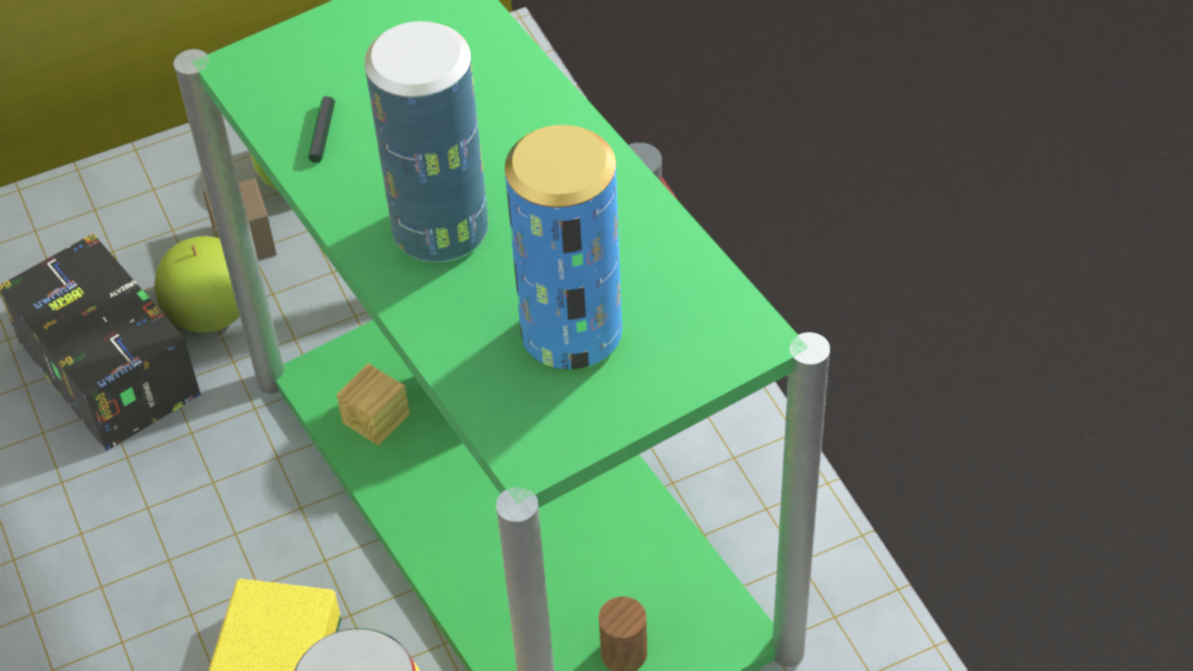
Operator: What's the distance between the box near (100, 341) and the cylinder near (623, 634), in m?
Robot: 0.42 m
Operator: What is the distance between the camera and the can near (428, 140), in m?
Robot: 1.07 m
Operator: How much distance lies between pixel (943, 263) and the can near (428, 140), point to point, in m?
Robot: 1.59 m
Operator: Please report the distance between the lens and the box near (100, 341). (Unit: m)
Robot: 1.44 m
